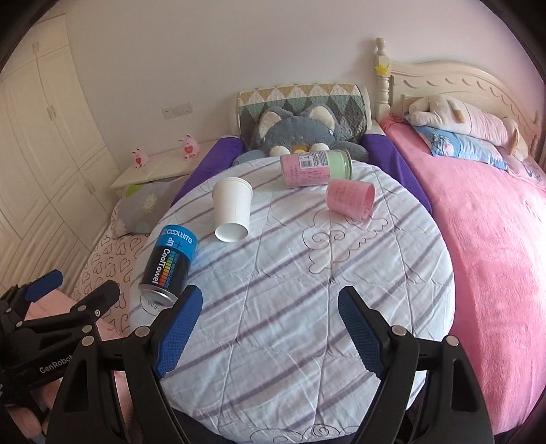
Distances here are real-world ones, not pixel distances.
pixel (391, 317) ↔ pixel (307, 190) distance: 280 mm.
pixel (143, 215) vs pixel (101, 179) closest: Pixel (143, 215).
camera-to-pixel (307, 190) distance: 405 mm.
